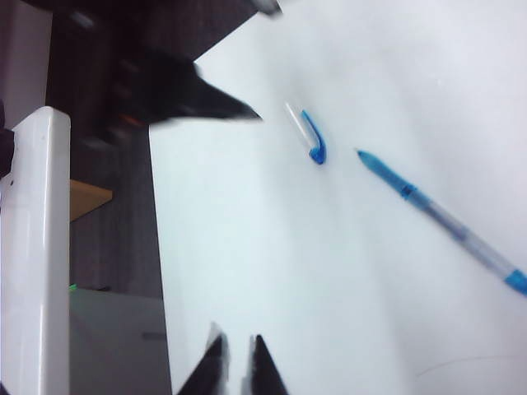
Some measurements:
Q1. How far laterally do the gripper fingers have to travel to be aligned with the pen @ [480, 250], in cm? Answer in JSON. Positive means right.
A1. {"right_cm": 12.9}

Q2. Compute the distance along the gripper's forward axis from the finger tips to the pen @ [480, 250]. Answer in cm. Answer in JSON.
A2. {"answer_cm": 11.0}

